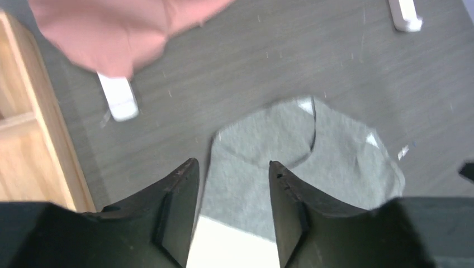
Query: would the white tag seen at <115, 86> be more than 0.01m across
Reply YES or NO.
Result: YES
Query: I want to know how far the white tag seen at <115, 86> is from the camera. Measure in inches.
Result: 11.1in
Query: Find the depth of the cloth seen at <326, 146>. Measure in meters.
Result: 0.361m
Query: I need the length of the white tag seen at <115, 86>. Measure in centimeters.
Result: 5.3cm
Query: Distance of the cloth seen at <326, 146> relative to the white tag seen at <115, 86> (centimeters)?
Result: 29.7cm
